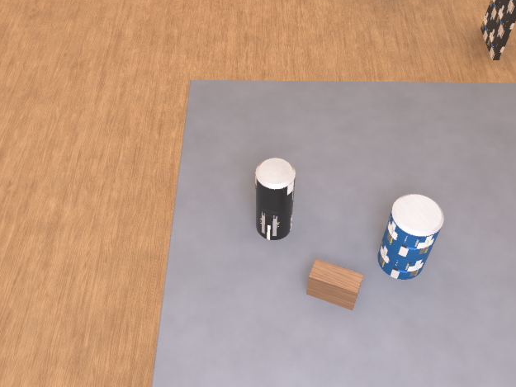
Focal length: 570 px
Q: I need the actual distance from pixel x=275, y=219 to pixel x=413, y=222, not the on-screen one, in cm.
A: 19.0 cm
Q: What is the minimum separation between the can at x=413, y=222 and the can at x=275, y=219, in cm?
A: 13.2 cm
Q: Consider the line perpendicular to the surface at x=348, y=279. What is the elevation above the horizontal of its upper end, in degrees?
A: 90°
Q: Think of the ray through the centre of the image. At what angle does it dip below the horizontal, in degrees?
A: 53°
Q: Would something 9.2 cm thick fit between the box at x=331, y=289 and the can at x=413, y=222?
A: no
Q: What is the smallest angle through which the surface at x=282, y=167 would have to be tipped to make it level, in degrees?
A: 0°
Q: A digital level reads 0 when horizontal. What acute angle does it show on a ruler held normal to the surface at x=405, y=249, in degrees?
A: 0°
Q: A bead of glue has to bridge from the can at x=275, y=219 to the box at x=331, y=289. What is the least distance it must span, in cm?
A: 7.4 cm
